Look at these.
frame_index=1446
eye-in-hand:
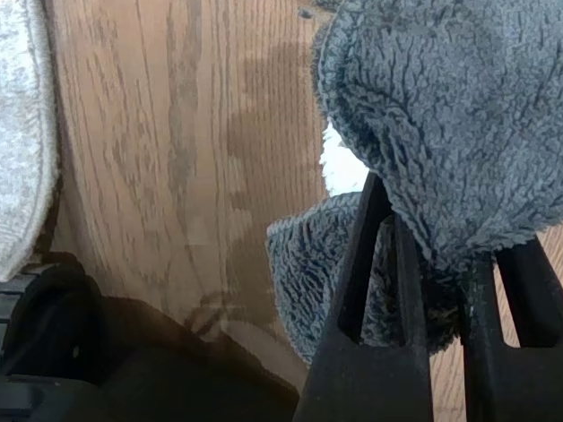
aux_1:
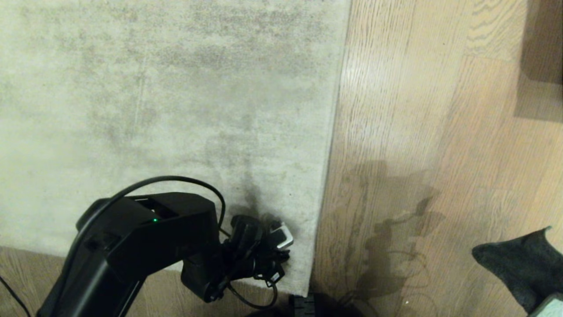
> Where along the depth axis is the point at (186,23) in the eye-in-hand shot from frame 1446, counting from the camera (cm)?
44.9 centimetres
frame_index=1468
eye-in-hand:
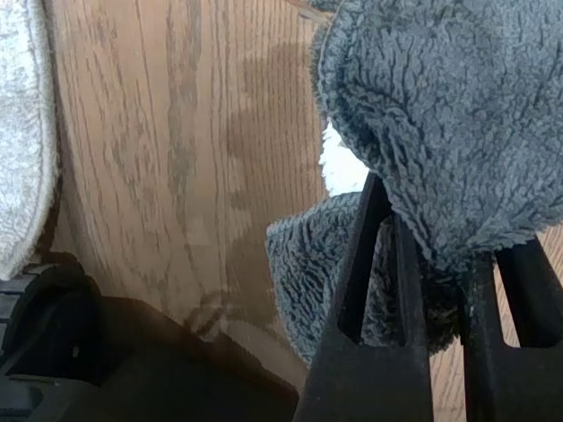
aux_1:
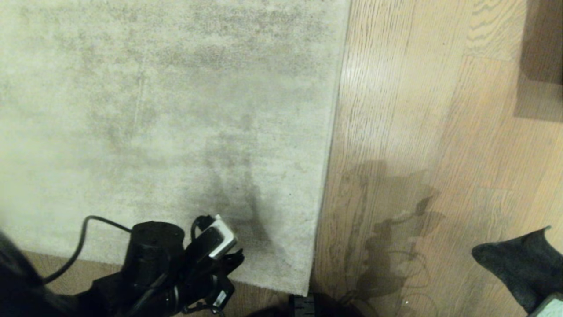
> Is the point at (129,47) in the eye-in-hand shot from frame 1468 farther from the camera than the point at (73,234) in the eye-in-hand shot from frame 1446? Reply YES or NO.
NO
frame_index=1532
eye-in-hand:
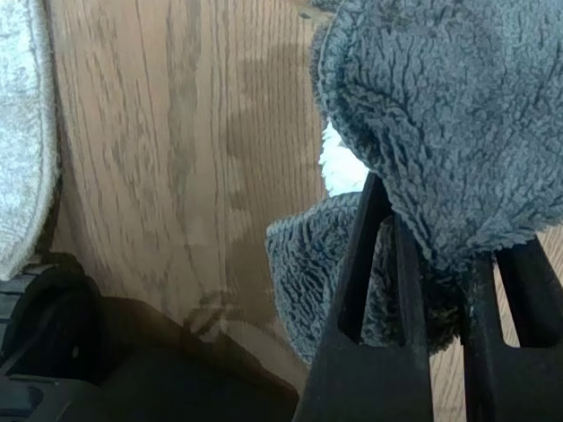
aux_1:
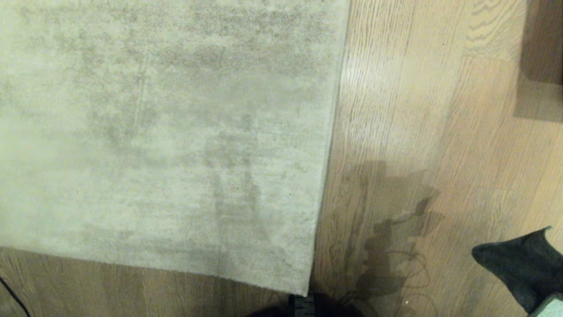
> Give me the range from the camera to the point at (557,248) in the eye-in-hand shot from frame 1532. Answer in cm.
47.1 centimetres
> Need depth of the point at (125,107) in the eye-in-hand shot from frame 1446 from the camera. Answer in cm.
49.0 centimetres
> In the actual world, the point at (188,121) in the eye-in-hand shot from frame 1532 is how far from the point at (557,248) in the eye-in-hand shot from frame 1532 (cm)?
33.0 centimetres
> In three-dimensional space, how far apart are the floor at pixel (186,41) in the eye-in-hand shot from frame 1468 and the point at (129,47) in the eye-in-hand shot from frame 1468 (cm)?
4.6 centimetres
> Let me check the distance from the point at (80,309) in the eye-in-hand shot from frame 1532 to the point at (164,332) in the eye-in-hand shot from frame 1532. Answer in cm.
8.0 centimetres
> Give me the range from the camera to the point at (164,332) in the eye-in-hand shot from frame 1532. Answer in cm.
59.0 centimetres
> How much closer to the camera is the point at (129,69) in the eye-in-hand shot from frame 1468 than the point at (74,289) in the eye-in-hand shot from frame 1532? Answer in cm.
7.4 centimetres
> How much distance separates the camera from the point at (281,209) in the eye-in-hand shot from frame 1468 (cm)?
50.5 centimetres
